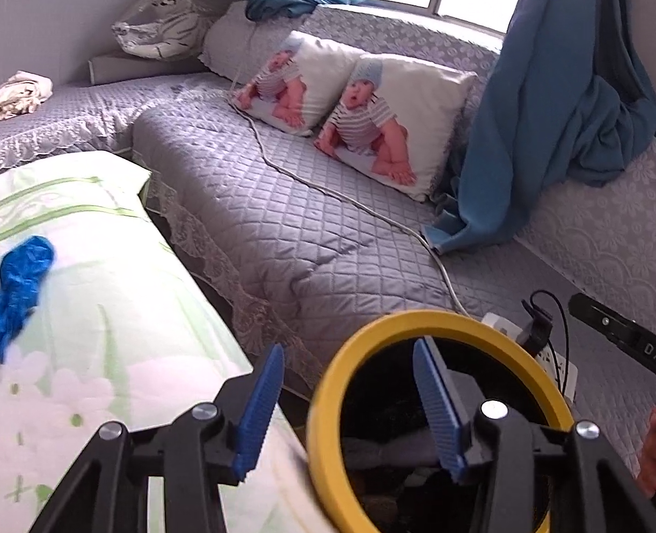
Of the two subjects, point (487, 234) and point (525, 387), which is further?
point (487, 234)

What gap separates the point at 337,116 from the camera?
0.89 m

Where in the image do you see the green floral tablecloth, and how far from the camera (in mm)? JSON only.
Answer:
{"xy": [96, 385], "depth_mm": 168}

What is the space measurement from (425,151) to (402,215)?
20.7cm

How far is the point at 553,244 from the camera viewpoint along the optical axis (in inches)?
28.17

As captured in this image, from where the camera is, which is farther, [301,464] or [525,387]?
[525,387]

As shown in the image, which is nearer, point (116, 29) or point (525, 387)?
point (525, 387)

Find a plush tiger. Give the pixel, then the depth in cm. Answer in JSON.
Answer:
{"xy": [160, 22], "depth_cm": 128.6}

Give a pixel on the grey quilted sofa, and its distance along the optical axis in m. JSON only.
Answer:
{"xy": [294, 234], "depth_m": 0.556}

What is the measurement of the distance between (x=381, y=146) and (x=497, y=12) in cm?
102.7

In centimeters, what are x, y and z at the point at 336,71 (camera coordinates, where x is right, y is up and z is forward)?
(1.8, 62.8, 93.1)

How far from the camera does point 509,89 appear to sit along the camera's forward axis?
2.153 ft

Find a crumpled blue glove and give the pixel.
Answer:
(15,293)

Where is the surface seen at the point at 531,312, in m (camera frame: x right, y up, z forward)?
(0.280, -0.064, 0.390)

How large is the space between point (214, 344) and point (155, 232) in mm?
194

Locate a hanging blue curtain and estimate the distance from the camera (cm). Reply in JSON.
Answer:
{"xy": [536, 116], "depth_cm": 64.3}

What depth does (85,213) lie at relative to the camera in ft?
0.96

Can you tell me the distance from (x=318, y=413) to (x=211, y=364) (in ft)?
0.30

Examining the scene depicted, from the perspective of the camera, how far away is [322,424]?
20.5cm

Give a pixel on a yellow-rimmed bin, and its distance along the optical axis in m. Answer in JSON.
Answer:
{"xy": [322, 444], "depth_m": 0.194}

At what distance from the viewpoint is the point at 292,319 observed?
533mm

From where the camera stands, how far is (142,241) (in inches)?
12.41

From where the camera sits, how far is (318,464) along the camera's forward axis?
184 mm
